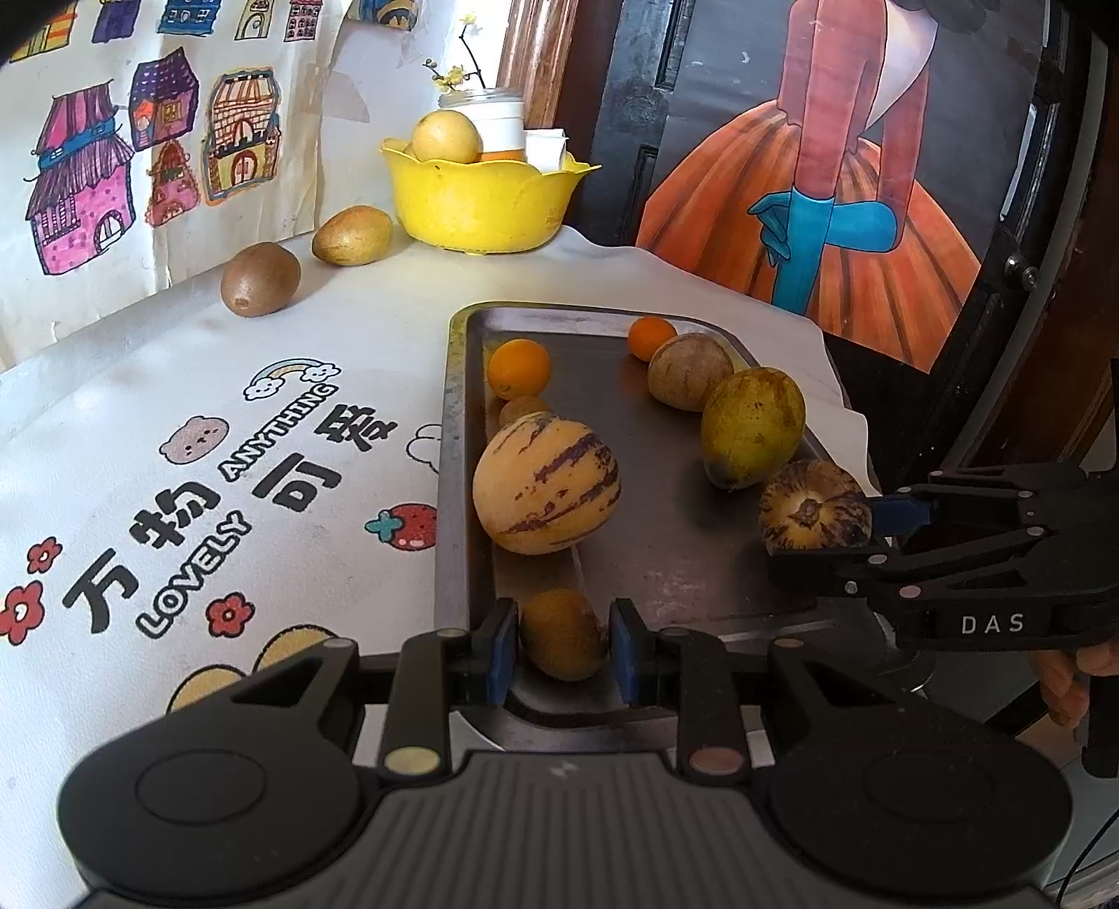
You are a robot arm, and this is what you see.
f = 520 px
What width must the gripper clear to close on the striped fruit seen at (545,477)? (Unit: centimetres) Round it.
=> 5cm.
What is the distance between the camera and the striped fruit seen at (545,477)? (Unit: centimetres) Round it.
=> 17cm.
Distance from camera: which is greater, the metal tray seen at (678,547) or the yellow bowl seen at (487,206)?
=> The yellow bowl.
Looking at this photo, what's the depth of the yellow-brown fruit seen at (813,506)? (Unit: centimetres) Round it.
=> 19cm.
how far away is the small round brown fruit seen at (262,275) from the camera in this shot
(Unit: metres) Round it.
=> 0.29m.
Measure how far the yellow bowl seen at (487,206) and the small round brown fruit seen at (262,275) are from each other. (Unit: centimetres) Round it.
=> 20cm.
